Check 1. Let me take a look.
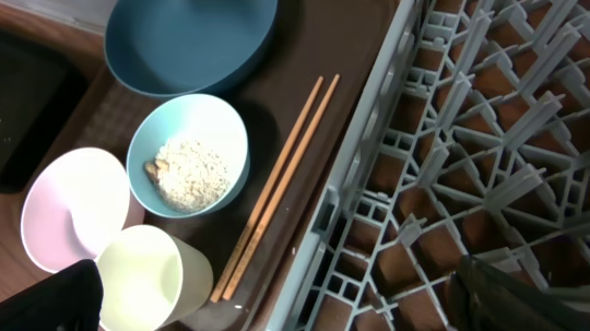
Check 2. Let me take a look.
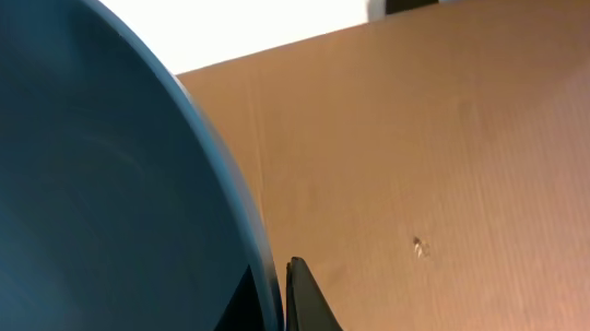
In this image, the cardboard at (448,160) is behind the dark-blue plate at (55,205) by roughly 31 centimeters.
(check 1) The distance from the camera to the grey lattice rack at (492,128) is 31 centimeters.
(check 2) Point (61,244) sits 12 centimeters from the camera.
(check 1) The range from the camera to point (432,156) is 25 centimeters.
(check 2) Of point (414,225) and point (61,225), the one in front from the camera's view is point (61,225).
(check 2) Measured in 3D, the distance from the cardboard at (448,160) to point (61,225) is 41 centimeters.
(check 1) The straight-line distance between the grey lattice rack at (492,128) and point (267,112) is 21 centimeters.
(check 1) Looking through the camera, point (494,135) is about 31 centimeters away.
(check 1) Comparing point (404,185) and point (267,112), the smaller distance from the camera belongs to point (404,185).
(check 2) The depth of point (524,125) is 42 centimeters.
